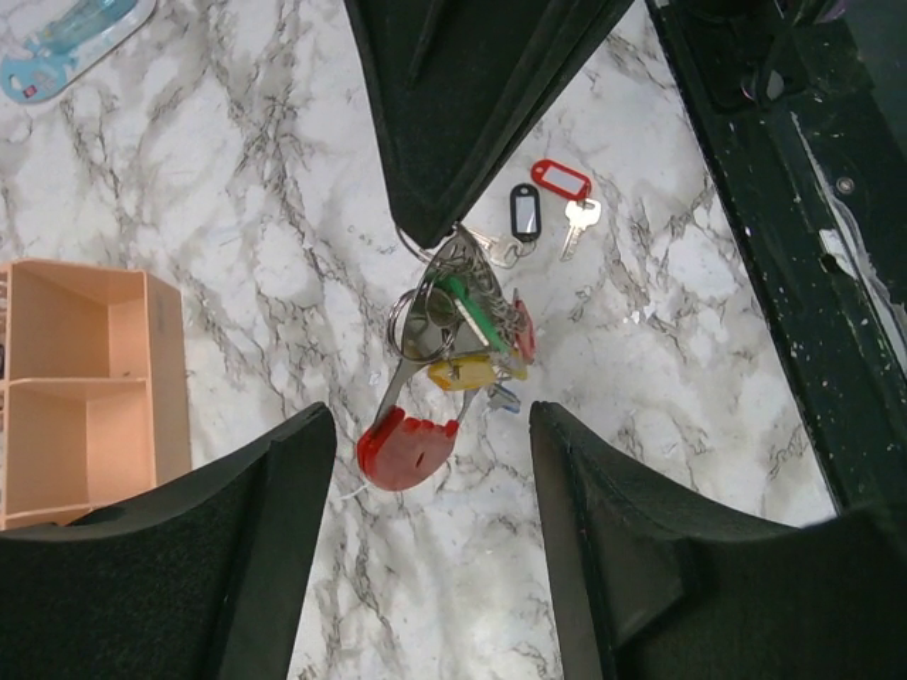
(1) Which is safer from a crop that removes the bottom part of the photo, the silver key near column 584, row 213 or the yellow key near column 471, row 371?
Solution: the silver key
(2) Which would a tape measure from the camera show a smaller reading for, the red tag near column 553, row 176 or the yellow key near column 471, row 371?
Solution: the yellow key
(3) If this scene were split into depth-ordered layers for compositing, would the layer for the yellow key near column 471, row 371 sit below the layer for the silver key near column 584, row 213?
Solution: no
